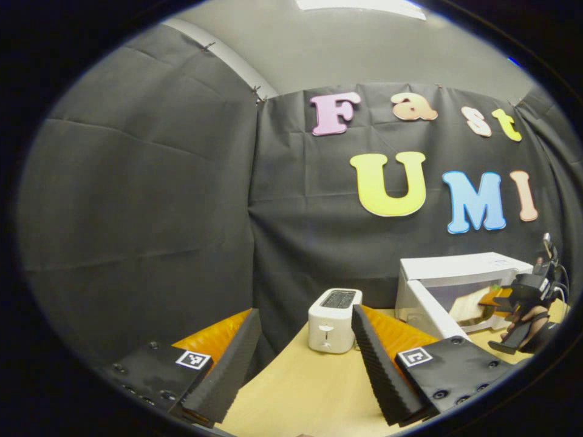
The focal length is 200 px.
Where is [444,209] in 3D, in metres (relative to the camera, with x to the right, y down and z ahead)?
(0.657, -0.049, 0.650)

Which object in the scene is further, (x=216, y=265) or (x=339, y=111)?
(x=339, y=111)

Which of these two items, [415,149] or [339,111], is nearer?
[415,149]

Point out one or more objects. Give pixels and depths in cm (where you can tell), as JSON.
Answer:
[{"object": "white toaster", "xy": [334, 310], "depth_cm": 45.5}, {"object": "microwave", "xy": [461, 270], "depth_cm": 37.4}, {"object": "sandwich", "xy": [466, 309]}]

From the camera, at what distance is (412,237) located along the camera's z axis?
69.6 centimetres

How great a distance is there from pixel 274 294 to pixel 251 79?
2383 millimetres

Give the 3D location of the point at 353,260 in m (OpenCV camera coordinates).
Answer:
(0.256, 0.200, 0.762)

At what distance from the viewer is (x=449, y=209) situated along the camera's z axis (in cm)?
64.2

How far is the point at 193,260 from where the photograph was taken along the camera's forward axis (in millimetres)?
601

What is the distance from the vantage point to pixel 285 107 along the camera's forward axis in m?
1.011

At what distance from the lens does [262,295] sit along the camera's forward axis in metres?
0.909

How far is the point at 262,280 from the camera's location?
910mm

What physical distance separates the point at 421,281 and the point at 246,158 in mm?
941

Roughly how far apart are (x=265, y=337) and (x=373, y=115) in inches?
59.97

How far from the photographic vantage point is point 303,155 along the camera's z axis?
3.000 ft

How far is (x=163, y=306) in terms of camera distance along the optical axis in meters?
0.457

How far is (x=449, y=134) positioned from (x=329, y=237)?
871 mm

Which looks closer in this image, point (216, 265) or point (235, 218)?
point (216, 265)
